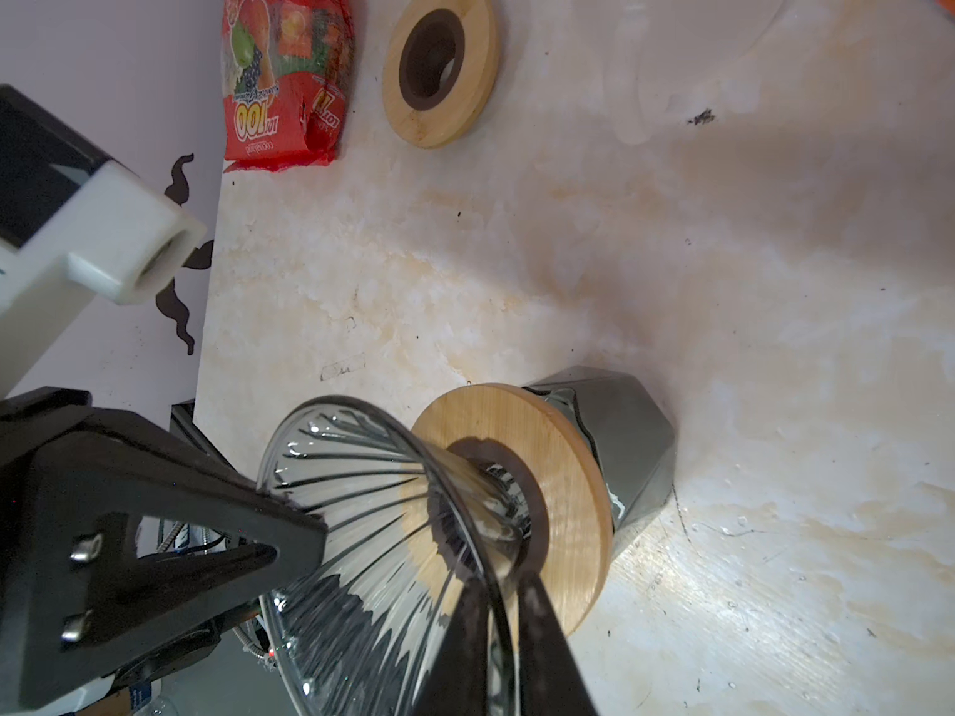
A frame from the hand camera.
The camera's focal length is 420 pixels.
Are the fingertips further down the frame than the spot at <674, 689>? No.
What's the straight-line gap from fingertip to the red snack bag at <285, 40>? Close to 42.5 centimetres.
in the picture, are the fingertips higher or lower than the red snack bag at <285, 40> The fingertips are lower in the picture.
